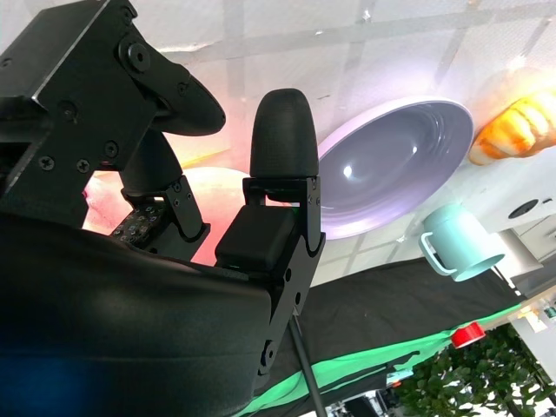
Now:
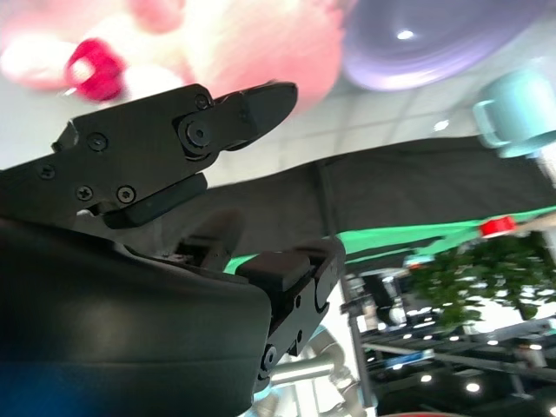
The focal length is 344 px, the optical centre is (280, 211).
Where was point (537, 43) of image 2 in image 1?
[456, 185]
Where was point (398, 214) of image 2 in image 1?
[369, 335]
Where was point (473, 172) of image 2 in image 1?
[431, 283]
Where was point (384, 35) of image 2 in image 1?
[328, 195]
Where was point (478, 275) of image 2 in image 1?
[461, 379]
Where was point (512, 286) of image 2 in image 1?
[499, 386]
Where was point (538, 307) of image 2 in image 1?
[533, 407]
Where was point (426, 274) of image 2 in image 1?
[409, 384]
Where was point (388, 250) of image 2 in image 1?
[367, 372]
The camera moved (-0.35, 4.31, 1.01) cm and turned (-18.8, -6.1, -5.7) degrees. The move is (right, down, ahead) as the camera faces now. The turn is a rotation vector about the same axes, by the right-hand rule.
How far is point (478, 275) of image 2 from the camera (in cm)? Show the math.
In image 1: (461, 379)
Lens distortion: small
Without the rotation = (461, 379) rotated by (18.8, 6.1, 5.7) degrees = (476, 278)
Disparity in y = 278 − 275 = 3 px, too small to triangulate
Depth ≈ 386.8 cm
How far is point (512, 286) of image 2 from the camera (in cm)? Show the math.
In image 1: (499, 386)
Lens distortion: small
Without the rotation = (499, 386) rotated by (18.8, 6.1, 5.7) degrees = (512, 288)
Disparity in y = 288 − 286 = 2 px, too small to triangulate
Depth ≈ 377.4 cm
